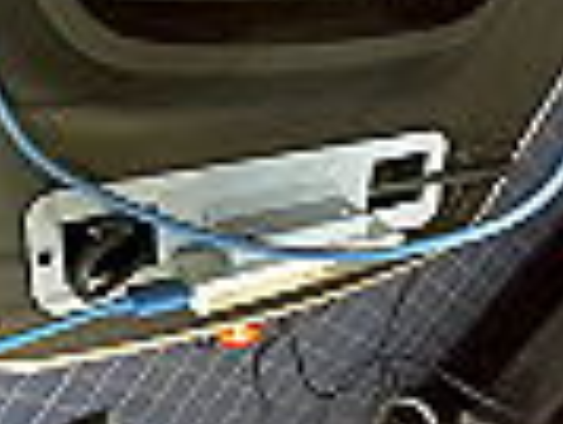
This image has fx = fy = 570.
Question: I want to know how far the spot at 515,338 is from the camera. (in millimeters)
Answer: Around 1234mm

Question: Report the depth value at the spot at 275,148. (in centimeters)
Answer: Around 25.6cm

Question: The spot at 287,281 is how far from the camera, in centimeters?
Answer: Around 24.3cm

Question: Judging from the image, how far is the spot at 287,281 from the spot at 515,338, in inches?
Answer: Around 44.0in

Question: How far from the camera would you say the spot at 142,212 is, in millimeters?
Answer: Around 186mm

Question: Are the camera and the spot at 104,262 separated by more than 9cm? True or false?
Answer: True

